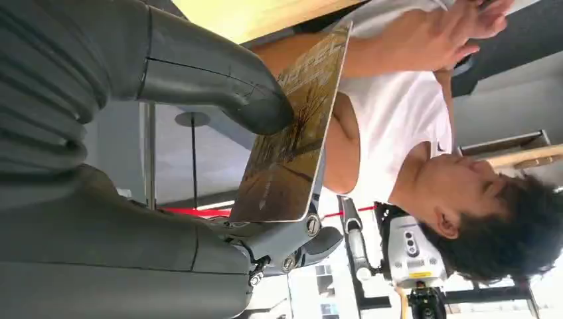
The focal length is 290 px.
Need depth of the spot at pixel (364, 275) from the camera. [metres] around 1.654 m
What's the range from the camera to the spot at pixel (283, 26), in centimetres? around 50.9 cm
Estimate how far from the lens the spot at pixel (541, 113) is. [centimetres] around 259.4 cm
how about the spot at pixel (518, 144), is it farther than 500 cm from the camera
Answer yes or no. no
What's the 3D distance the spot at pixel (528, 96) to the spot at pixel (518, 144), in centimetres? around 74.6 cm
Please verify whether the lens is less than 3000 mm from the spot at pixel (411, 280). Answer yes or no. yes
